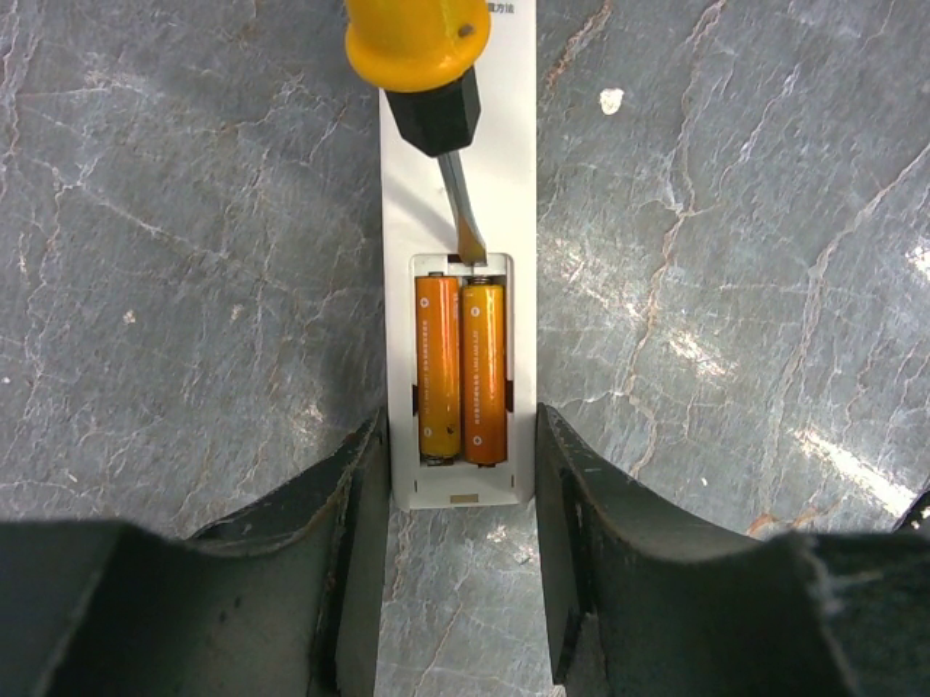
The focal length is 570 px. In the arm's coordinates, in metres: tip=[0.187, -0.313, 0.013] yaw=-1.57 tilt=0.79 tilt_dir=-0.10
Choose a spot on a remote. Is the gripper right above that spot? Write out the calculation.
Remote: at (494, 174)
Where the gripper would land: (464, 424)
Offset right in the image ~ 0.005 m
Offset up in the image ~ 0.061 m
Image right, in the arm's axes = (cos(yaw), sin(yaw)) = (cos(-1.57), sin(-1.57)) = (0.001, -1.000)
Image up, in the arm's axes = (-sin(yaw), cos(yaw)) = (1.000, 0.001)
Move = offset right * image right + offset up * image up = 0.005 * (0.001, -1.000) + 0.061 * (1.000, 0.001) = (0.061, -0.005) m
Goal = tip + move = (0.187, -0.313) + (0.061, -0.005) = (0.248, -0.318) m
Distance to move = sqrt(0.061**2 + (-0.005)**2) = 0.061 m
Lined up (within 0.02 m)? 0.061 >= 0.02, so no
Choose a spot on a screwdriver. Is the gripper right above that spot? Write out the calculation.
Screwdriver: at (422, 58)
Where the gripper would land: (464, 424)
Offset right in the image ~ -0.012 m
Offset up in the image ~ 0.062 m
Image right, in the arm's axes = (cos(yaw), sin(yaw)) = (cos(-1.57), sin(-1.57)) = (0.001, -1.000)
Image up, in the arm's axes = (-sin(yaw), cos(yaw)) = (1.000, 0.001)
Move = offset right * image right + offset up * image up = -0.012 * (0.001, -1.000) + 0.062 * (1.000, 0.001) = (0.062, 0.012) m
Goal = tip + move = (0.187, -0.313) + (0.062, 0.012) = (0.249, -0.301) m
Distance to move = sqrt(0.062**2 + 0.012**2) = 0.063 m
Lined up (within 0.02 m)? 0.063 >= 0.02, so no
